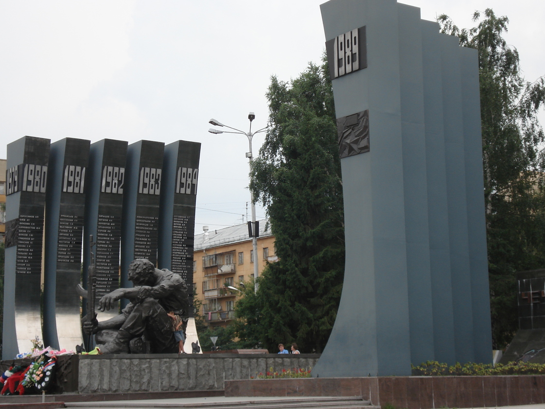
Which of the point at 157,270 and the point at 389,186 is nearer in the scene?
the point at 389,186

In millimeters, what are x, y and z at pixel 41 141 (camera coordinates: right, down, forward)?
(-6270, -1721, 19799)

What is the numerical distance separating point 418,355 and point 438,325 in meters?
0.84

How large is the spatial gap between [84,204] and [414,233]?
10870 millimetres

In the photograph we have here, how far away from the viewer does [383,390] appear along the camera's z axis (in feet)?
34.6

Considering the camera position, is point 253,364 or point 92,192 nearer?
point 253,364

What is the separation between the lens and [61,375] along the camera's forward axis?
42.8 feet

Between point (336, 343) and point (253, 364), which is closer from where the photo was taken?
point (336, 343)

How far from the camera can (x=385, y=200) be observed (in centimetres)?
1210

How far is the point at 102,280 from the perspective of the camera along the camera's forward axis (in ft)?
65.1

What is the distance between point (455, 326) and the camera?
1321cm

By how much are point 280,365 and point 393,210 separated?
5638mm

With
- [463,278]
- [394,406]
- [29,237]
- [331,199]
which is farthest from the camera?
[331,199]

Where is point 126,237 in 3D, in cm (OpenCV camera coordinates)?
(-421, 95, 2097)

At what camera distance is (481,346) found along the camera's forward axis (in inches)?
533

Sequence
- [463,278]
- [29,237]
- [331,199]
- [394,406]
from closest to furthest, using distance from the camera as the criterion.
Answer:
[394,406]
[463,278]
[29,237]
[331,199]

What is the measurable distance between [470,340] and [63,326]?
10.9 meters

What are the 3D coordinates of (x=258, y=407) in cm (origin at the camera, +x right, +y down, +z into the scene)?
(-19, 284, 1020)

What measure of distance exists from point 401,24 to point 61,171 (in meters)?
11.0

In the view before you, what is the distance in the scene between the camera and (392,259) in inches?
472

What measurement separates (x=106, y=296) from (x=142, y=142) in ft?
25.5

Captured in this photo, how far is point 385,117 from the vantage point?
1236 cm

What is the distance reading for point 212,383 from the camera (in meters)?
14.7
